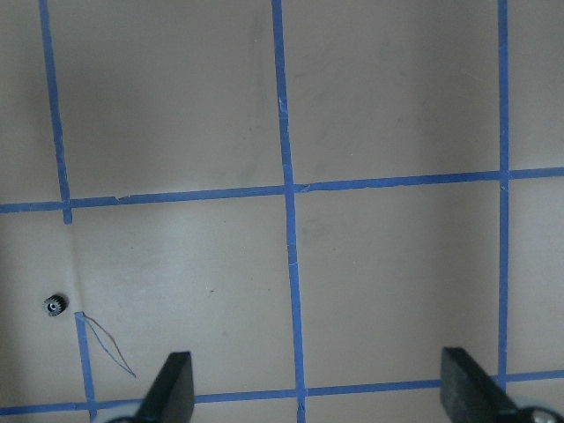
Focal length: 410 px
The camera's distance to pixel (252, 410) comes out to 48.4 centimeters.
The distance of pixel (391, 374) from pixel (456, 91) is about 32.7 centimeters.
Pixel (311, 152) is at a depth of 44.7 centimeters.
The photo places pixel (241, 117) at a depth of 44.1 centimeters.
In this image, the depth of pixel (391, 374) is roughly 48.0 centimeters.
